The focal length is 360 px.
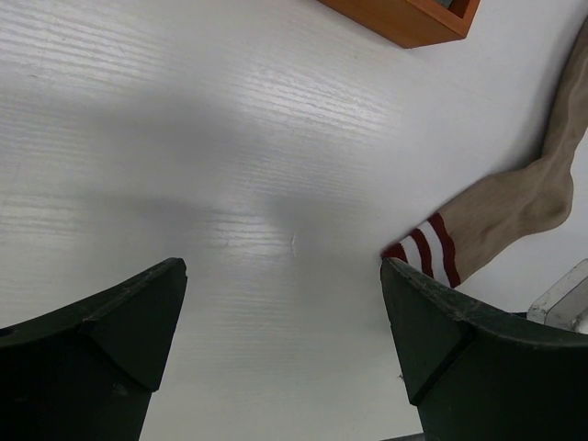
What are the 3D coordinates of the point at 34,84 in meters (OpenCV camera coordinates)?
(-0.117, -0.063, 0.158)

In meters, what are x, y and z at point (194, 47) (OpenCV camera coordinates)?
(-0.051, -0.089, 0.178)

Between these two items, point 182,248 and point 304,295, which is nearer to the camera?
point 182,248

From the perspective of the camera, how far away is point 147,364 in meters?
0.113

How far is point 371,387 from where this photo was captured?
12.05 inches

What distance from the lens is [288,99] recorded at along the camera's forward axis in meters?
0.204

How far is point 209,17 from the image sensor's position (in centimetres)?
17.7

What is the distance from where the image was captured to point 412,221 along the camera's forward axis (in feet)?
0.879

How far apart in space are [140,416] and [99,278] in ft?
0.356

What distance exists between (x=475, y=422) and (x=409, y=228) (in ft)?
0.662

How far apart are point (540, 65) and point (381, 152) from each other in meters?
0.151

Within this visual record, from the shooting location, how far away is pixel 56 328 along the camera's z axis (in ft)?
0.252

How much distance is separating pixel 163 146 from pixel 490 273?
0.292 m

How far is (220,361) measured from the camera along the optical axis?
0.787 ft

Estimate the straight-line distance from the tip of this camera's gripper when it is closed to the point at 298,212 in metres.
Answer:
0.083

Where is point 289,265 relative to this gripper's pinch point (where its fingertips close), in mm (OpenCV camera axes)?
(1, 10, 89)

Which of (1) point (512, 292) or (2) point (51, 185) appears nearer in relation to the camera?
(2) point (51, 185)

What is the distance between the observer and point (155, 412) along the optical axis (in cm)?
23.3

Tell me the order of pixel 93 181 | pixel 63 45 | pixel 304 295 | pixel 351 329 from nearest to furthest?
pixel 63 45, pixel 93 181, pixel 304 295, pixel 351 329

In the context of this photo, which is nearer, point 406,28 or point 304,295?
point 406,28

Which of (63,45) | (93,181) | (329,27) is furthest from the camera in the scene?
(329,27)

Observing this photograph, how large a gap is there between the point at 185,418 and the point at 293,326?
9.6 cm

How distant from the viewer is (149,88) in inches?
6.92

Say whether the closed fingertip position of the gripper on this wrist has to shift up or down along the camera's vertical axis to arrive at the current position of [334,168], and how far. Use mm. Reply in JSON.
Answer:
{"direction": "up", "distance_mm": 52}

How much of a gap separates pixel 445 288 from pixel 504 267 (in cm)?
26.9

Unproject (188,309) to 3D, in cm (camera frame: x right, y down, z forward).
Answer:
(-6.6, 5.1, 22.0)

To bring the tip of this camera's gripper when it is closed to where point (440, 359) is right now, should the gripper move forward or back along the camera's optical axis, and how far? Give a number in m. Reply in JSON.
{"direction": "back", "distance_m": 0.057}
